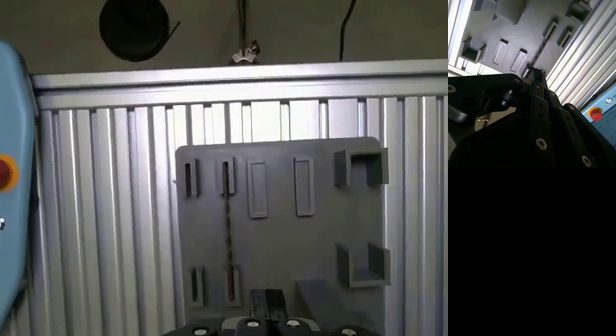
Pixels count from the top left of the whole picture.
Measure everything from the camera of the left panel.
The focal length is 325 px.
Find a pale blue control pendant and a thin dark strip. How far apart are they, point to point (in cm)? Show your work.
Pale blue control pendant: pixel (0, 124), depth ≈ 30.3 cm
Thin dark strip: pixel (228, 233), depth ≈ 33.0 cm
Difference in the image plane ≈ 23.8 cm
Depth difference = 33.0 − 30.3 = 2.7 cm
Total distance = √(difference in the image plane² + depth difference²) = √(23.8² + 2.7²) = 24.0 cm
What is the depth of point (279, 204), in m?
0.328
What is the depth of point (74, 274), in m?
0.344
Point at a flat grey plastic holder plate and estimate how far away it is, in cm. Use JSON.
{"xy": [320, 238], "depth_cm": 33.0}
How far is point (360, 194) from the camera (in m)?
0.328
